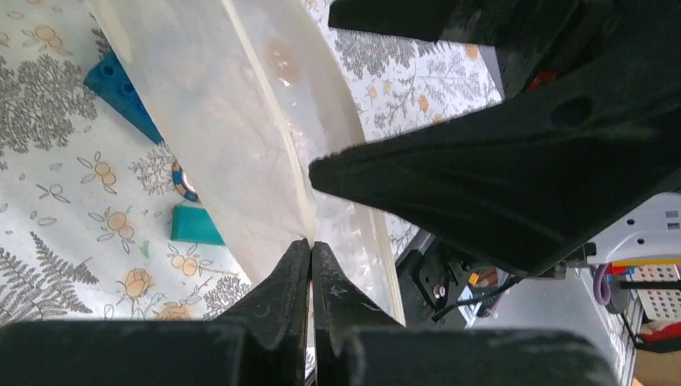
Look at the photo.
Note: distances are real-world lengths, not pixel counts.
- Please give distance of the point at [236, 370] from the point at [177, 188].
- Roughly 302 millimeters in a straight line.
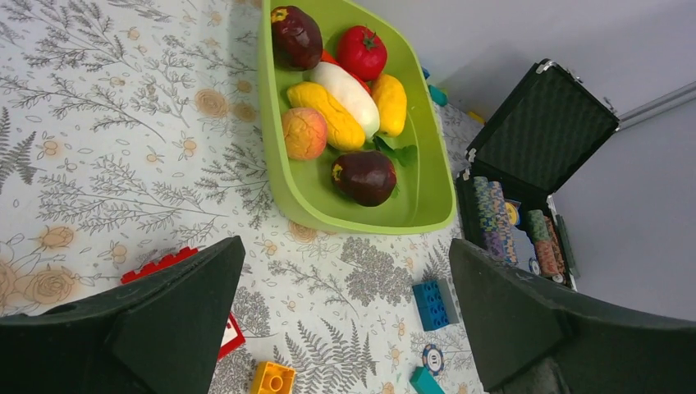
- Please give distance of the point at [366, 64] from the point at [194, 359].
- Roughly 507 millimeters in a straight line.
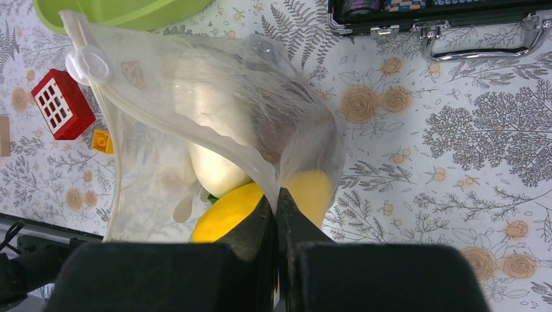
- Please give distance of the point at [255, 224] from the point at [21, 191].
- Roughly 658 millimeters in a straight line.
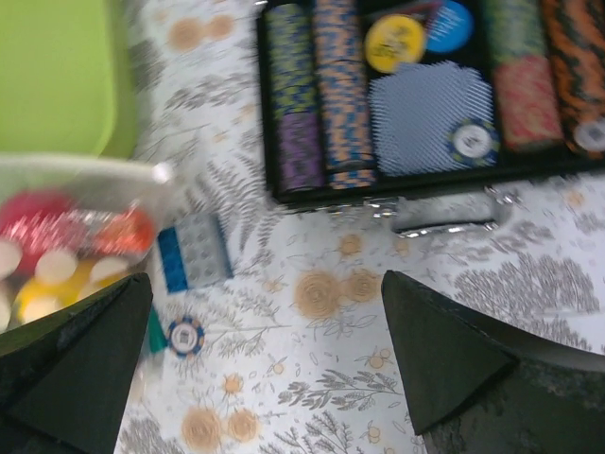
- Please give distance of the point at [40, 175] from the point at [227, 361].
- Roughly 237 millimeters in a straight line.
